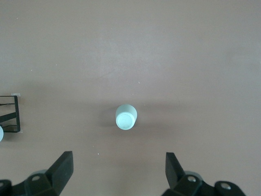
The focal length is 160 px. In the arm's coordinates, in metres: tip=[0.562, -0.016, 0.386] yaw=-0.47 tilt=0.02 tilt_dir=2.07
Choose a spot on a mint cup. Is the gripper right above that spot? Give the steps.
Mint cup: pixel (126, 117)
Where the gripper would land: (128, 103)
Error right in the picture ≈ -0.007 m
Error up in the picture ≈ -0.027 m
Picture right, in the arm's axes = (cos(yaw), sin(yaw)) = (cos(-0.47), sin(-0.47)) = (0.892, -0.453)
Picture up, in the arm's axes = (-sin(yaw), cos(yaw)) = (0.453, 0.892)
Move = error right * picture right + error up * picture up = -0.007 * (0.892, -0.453) + (-0.027) * (0.453, 0.892) = (-0.018, -0.021) m
Goal = tip + move = (0.562, -0.016) + (-0.018, -0.021) = (0.544, -0.037) m
Length of the move = sqrt((-0.018)^2 + (-0.021)^2) = 0.028 m
Lined up (within 0.02 m)? 0.028 >= 0.02, so no
